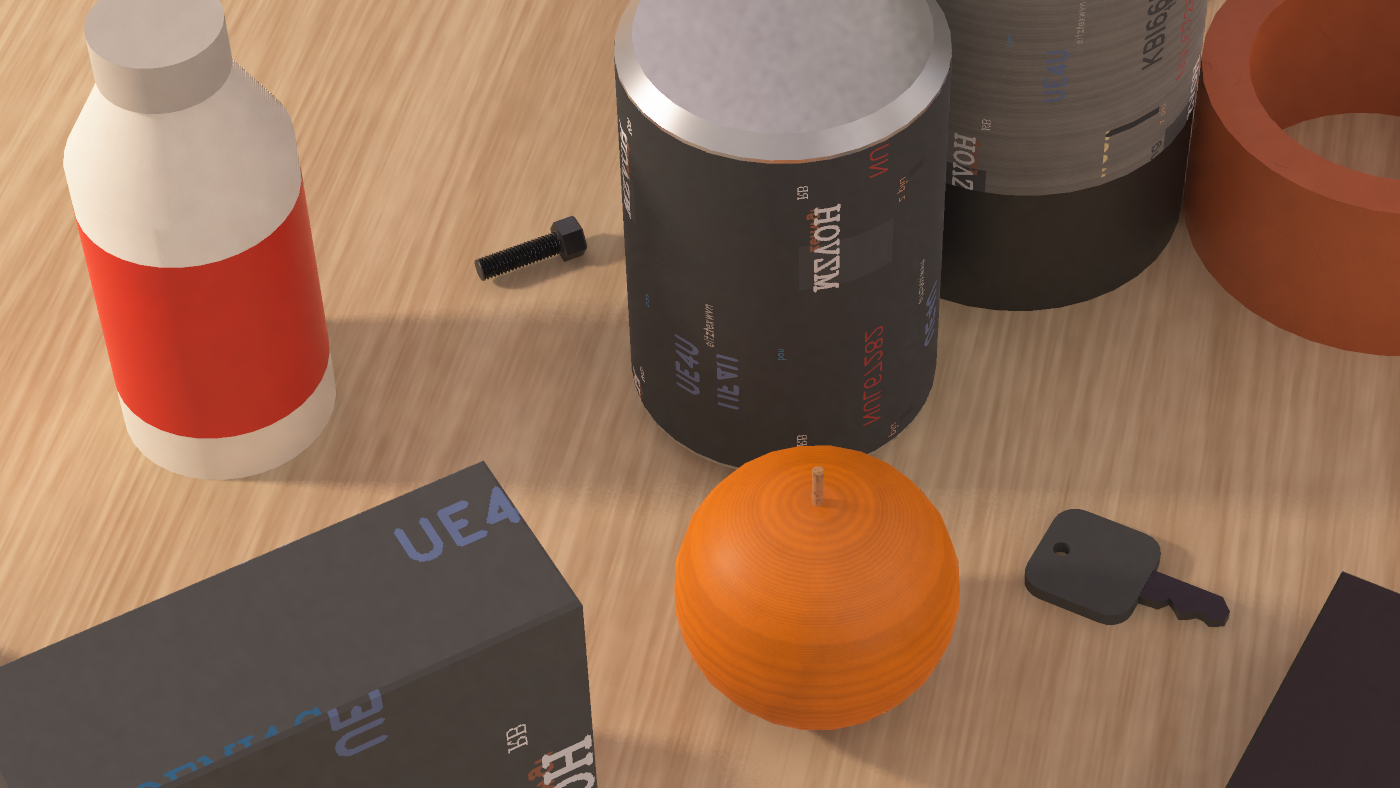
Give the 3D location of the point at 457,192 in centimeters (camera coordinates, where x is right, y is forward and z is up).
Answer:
(-6.3, 80.2, 5.2)

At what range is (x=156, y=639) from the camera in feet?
1.62

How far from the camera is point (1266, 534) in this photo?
720 mm

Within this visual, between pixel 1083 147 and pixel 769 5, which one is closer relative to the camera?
pixel 769 5

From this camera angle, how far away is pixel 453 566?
0.50 metres

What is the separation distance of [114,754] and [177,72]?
0.720 ft

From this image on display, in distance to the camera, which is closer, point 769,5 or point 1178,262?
point 769,5

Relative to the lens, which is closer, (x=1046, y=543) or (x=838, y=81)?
(x=838, y=81)

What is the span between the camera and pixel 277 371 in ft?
2.36

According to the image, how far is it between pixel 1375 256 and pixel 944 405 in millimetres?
108

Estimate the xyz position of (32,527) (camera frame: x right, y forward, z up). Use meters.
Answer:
(-0.157, 0.729, -0.031)

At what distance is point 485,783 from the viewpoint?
0.52 metres

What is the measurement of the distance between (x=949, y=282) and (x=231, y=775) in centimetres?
32.9

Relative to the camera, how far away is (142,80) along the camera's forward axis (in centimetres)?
65.8

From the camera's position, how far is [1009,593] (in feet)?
2.33

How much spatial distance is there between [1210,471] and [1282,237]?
0.197 feet

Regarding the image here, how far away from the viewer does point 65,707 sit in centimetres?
48.4
